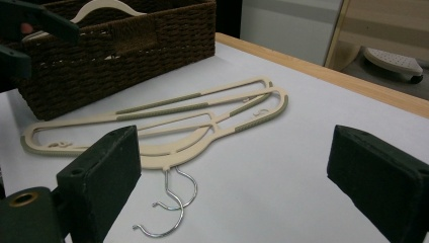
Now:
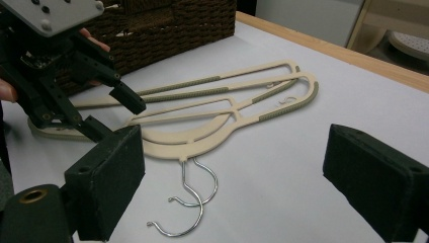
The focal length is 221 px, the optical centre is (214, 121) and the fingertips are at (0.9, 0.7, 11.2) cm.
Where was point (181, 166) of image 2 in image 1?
[164, 174]
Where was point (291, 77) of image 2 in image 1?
[265, 91]
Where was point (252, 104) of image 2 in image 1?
[229, 117]
